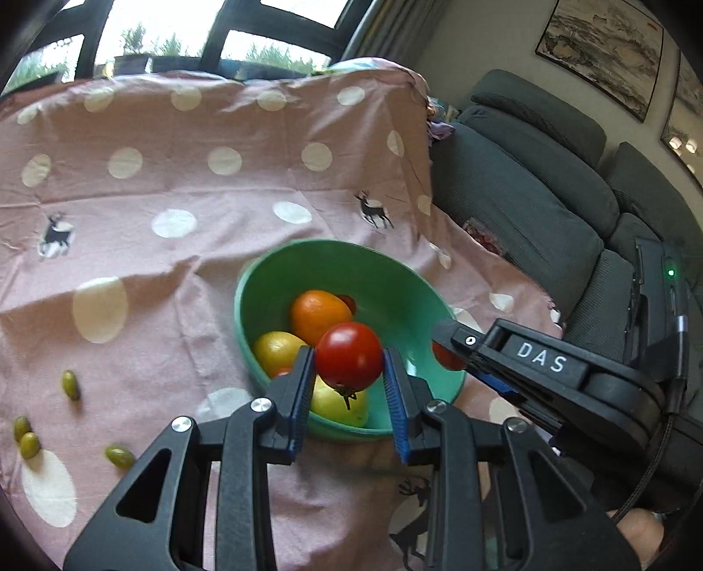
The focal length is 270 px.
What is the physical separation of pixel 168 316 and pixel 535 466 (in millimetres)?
268

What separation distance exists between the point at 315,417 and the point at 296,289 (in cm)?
14.7

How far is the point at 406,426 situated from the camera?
0.073 metres

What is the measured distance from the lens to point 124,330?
18.1 cm

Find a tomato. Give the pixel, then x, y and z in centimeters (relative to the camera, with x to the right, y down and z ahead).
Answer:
(349, 356), at (-0.1, 3.0, 11.4)

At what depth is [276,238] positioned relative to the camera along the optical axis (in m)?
0.349

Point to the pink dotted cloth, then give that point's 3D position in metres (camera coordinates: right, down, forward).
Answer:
(175, 175), at (-0.300, -0.190, 0.357)

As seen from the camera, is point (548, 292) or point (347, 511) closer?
point (347, 511)

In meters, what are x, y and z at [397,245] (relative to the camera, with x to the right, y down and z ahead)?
(0.087, -0.081, 0.512)

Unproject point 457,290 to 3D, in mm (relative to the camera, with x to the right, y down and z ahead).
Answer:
(198, 7, 484)

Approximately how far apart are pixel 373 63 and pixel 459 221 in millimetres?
519

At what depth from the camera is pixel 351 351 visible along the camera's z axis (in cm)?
11.5

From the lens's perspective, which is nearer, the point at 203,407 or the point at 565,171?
the point at 203,407

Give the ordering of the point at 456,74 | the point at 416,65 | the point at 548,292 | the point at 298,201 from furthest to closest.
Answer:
1. the point at 416,65
2. the point at 456,74
3. the point at 548,292
4. the point at 298,201

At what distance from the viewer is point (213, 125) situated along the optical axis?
1.343 feet

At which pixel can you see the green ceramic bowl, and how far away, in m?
(377, 272), 0.295 m

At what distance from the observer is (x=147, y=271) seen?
0.209 meters

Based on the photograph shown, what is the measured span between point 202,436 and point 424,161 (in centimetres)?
70.5

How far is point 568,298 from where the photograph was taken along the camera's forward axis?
1.743 feet

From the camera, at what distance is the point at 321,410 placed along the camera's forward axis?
170mm
